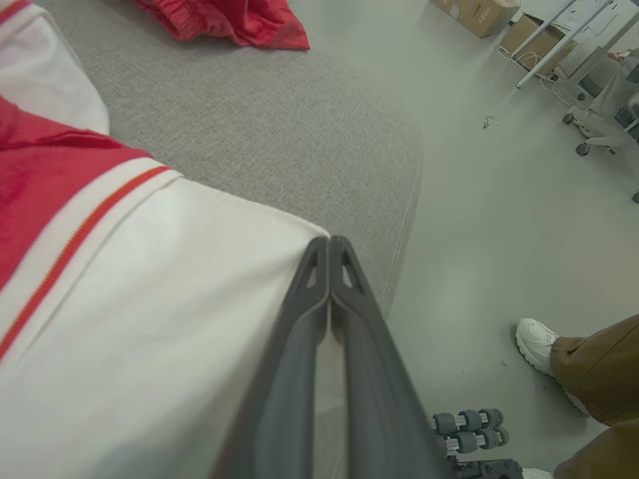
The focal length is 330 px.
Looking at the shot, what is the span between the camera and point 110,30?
21.2cm

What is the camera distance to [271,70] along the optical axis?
10.75 inches

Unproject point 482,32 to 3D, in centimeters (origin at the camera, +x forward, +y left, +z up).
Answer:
(236.7, -123.2, 156.4)

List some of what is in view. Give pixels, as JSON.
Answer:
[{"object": "sleeve", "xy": [159, 319]}]

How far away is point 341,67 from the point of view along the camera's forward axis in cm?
33.7

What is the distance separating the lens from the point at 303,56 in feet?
1.038

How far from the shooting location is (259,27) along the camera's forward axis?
264 mm

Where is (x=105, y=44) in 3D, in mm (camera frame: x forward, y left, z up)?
(202, 139, 127)

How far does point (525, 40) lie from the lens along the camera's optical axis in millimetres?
2256

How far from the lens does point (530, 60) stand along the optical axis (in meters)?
2.306

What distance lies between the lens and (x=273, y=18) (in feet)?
0.884
